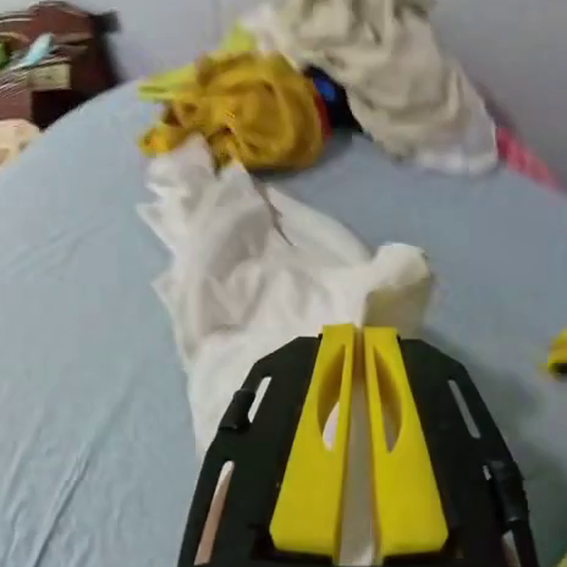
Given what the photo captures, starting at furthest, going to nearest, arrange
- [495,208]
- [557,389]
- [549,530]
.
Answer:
[495,208], [557,389], [549,530]

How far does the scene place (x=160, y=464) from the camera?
1.497 ft

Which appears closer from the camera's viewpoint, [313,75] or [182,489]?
[182,489]

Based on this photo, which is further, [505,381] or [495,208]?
[495,208]

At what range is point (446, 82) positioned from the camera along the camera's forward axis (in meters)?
0.660

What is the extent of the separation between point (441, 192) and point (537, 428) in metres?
0.551

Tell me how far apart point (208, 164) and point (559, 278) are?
79.7cm

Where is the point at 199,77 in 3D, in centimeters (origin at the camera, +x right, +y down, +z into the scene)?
(-23.1, -52.3, 80.9)

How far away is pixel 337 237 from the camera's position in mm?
645

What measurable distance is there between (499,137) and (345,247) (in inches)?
25.25

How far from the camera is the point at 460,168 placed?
2.539ft

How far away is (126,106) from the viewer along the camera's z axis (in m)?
1.010

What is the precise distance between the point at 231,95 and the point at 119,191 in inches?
12.84

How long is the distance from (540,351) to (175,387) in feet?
2.095

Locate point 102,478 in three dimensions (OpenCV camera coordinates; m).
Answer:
(-0.292, 0.278, 0.442)

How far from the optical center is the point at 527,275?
23.50 inches

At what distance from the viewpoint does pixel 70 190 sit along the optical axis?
2.619ft

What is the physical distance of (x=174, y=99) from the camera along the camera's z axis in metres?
0.808

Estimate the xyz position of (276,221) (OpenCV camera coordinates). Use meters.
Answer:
(-0.015, -0.120, 0.677)

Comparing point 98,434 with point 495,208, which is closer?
point 98,434

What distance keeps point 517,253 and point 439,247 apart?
190mm

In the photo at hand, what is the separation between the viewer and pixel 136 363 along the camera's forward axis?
1.738ft

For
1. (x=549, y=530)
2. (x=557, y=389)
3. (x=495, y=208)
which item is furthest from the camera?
(x=495, y=208)
